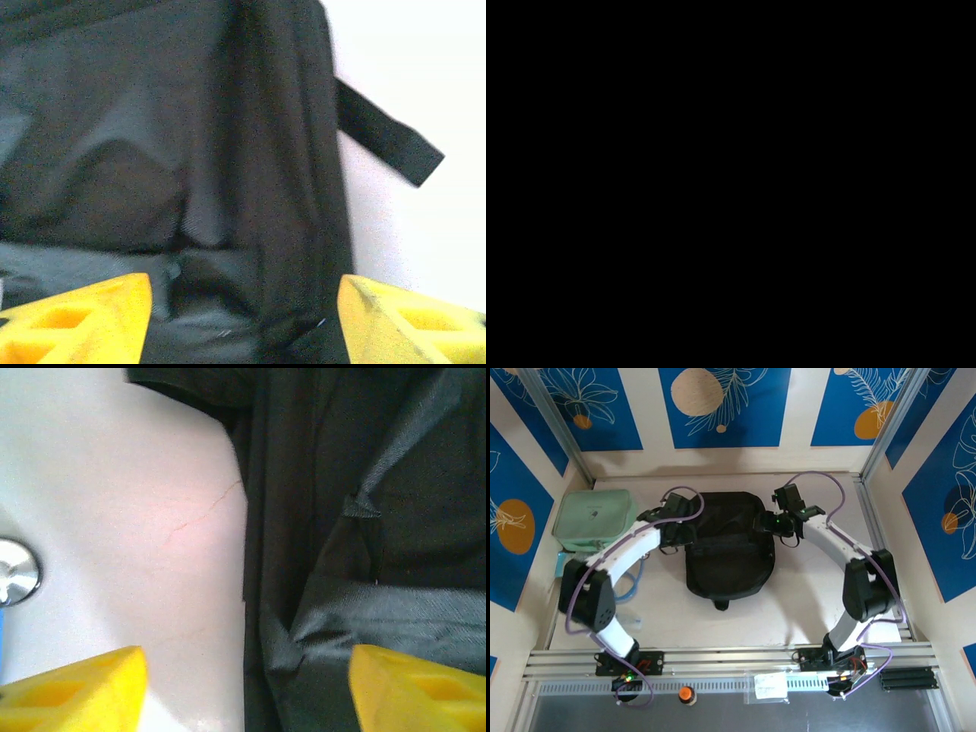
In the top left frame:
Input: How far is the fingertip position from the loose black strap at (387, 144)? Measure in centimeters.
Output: 14.5 centimetres
